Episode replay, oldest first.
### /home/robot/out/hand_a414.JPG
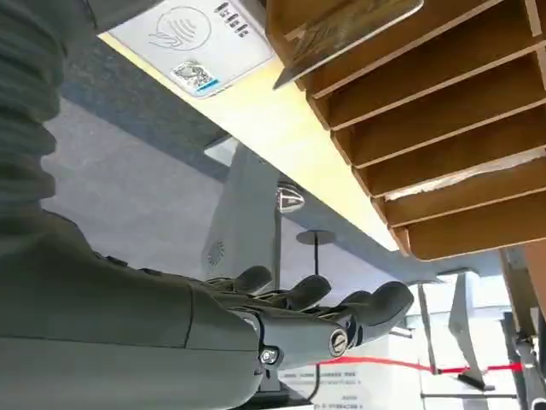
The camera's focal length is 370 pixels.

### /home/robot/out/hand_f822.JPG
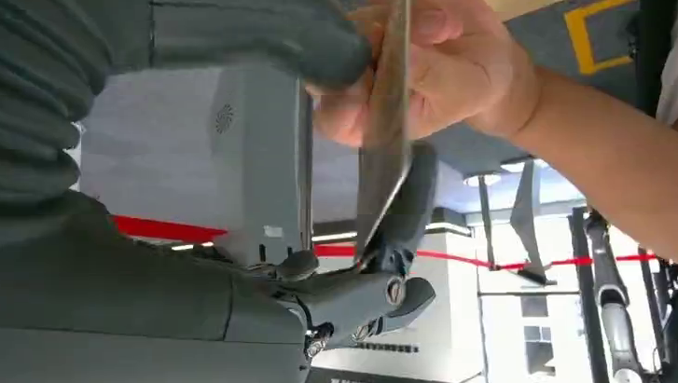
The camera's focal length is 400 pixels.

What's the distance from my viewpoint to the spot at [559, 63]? 1894 mm.
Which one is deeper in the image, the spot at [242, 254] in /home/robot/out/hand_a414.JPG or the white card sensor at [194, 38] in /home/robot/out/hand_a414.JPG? The spot at [242, 254] in /home/robot/out/hand_a414.JPG.
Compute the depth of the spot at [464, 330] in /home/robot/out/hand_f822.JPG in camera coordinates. 4919 mm.
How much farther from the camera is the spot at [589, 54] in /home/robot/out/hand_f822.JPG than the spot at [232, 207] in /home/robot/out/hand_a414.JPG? 393 mm.
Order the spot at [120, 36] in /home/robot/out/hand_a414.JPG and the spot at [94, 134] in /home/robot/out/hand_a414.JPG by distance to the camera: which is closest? The spot at [120, 36] in /home/robot/out/hand_a414.JPG.
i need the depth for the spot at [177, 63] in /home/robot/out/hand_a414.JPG 240 mm.
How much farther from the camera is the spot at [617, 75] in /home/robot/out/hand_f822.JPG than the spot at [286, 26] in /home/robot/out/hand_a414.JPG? 1823 mm.
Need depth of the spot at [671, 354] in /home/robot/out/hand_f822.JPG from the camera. 1313 mm.
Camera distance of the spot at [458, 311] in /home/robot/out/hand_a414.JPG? 3180 mm.
